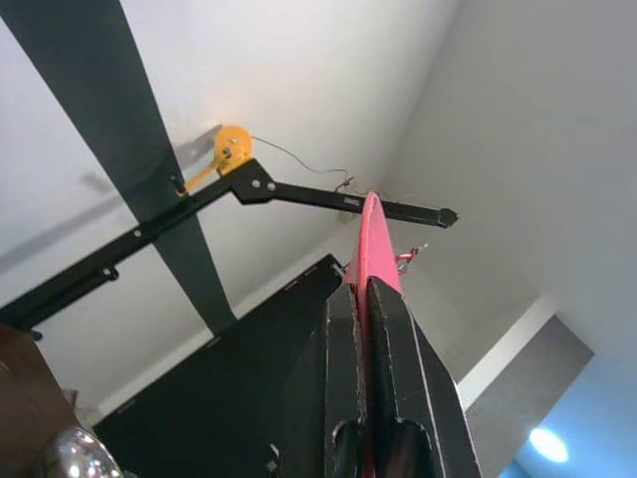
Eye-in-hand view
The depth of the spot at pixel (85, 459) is 0.594m.
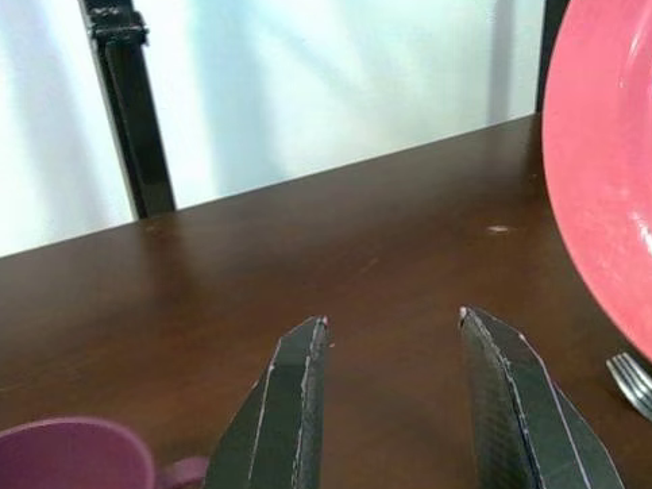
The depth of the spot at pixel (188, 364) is 0.356m.
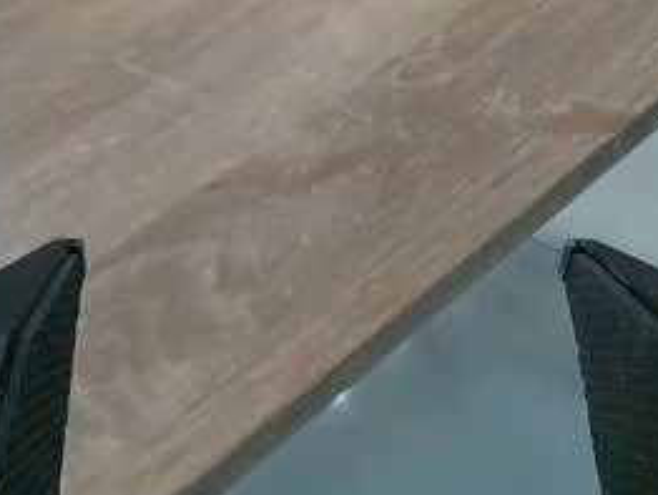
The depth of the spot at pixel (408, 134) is 0.292m.
